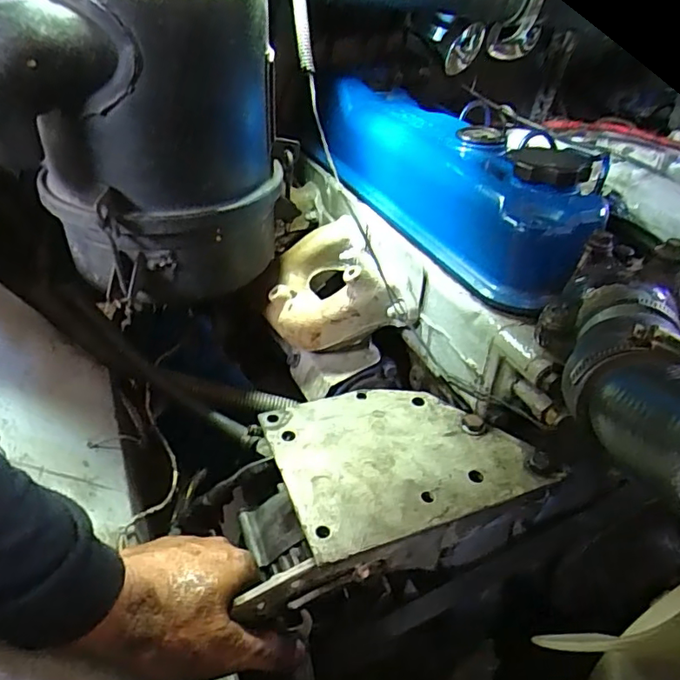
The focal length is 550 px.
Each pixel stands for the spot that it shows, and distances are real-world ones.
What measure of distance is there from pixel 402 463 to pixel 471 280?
159mm

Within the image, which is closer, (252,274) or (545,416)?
(545,416)

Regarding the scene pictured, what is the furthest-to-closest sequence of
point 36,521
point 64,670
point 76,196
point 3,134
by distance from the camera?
point 76,196, point 3,134, point 64,670, point 36,521

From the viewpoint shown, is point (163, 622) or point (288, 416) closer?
point (163, 622)

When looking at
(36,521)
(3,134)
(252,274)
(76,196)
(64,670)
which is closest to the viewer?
(36,521)

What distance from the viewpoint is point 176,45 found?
41.3 cm

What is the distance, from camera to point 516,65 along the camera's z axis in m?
0.768

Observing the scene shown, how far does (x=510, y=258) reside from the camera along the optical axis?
0.423m

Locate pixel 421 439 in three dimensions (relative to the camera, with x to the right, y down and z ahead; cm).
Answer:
(6.3, 7.7, 42.6)

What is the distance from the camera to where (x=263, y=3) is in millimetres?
447

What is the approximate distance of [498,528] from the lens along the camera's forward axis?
0.441 m

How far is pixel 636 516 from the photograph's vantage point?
441mm

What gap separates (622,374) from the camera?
248 mm

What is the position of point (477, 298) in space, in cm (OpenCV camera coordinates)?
(11.2, -3.4, 44.7)

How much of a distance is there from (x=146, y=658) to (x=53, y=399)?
23.9 cm

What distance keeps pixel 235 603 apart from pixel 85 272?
0.337 m

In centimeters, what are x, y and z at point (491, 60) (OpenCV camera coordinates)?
(20.3, -37.5, 73.5)

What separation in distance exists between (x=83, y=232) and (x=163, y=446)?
0.206m

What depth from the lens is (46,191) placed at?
0.472 m

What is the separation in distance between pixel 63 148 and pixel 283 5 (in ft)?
0.982

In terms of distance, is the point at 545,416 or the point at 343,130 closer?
the point at 545,416

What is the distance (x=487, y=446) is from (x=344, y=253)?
0.277m

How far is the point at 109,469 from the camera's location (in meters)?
0.450
